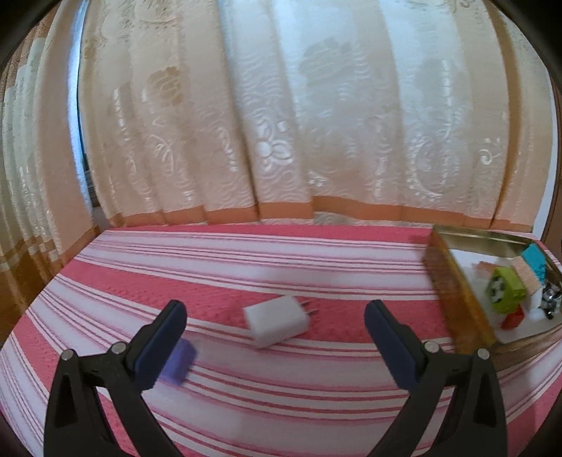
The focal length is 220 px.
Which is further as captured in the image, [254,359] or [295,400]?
[254,359]

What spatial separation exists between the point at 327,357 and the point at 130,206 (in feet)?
1.468

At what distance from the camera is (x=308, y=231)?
334 millimetres

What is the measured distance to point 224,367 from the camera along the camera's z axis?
0.499ft

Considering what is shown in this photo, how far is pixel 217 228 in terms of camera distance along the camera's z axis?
1.190 feet

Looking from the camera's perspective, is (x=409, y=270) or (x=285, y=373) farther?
(x=409, y=270)

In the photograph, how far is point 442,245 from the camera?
0.633ft

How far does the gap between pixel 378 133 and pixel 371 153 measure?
34 millimetres

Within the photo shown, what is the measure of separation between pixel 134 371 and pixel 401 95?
406mm

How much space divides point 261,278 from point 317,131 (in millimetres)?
232

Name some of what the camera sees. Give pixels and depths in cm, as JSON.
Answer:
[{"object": "purple block", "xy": [177, 360], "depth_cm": 13.5}, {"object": "pink-and-white striped cloth", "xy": [246, 267], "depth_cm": 26.7}, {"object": "white plug adapter", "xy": [276, 325], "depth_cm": 16.4}, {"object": "cream patterned curtain", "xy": [281, 116], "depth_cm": 25.1}]

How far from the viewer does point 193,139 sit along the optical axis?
0.287m

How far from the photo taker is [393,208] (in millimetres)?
319

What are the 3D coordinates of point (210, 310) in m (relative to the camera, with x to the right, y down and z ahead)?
(-0.066, 0.073, 0.207)

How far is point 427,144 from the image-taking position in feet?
0.830

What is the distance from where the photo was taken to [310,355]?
15.9 centimetres

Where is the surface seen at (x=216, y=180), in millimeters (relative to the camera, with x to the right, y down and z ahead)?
(-94, -95, 325)

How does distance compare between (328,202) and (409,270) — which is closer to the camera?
(409,270)
